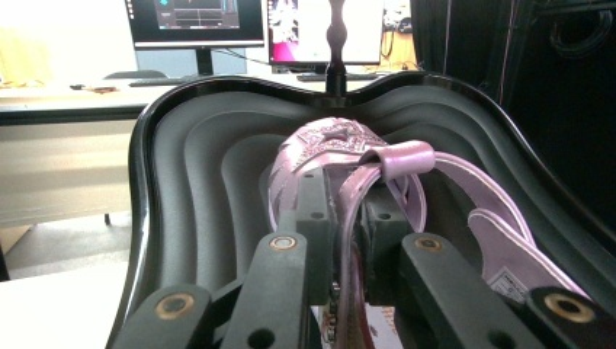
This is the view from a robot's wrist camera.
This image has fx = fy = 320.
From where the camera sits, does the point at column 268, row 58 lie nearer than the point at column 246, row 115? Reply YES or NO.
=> NO
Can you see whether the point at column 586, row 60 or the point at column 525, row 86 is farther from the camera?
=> the point at column 525, row 86
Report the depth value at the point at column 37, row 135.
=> about 3.6 feet
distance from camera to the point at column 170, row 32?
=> about 4.6 feet
